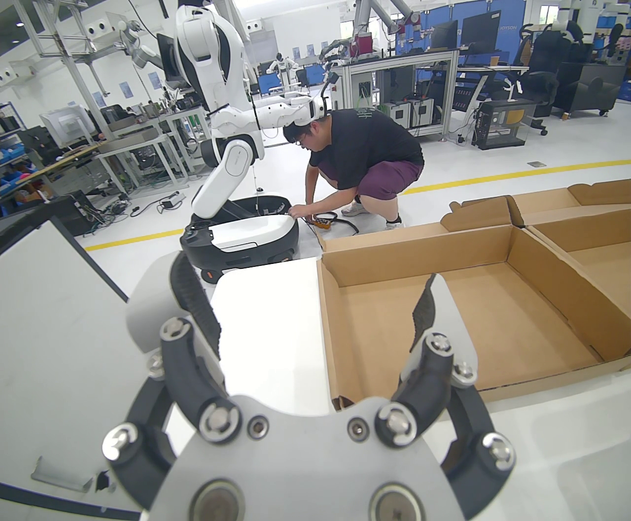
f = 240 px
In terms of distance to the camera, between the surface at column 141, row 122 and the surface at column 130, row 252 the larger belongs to the surface at column 141, row 122.
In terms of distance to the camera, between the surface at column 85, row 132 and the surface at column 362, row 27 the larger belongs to the surface at column 85, row 132.
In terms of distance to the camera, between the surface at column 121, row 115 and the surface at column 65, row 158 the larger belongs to the surface at column 121, row 115.
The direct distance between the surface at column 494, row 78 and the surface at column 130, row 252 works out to 4.3 meters.
